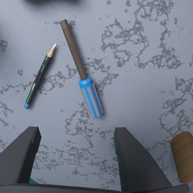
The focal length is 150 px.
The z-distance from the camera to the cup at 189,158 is 9.2 inches.
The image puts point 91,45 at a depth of 7.5 inches.
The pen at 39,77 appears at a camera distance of 8.0 inches.
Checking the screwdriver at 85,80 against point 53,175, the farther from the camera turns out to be point 53,175.
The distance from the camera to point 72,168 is 13.8 inches.
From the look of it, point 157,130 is 11.1 inches from the camera.
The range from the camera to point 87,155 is 12.6 inches.
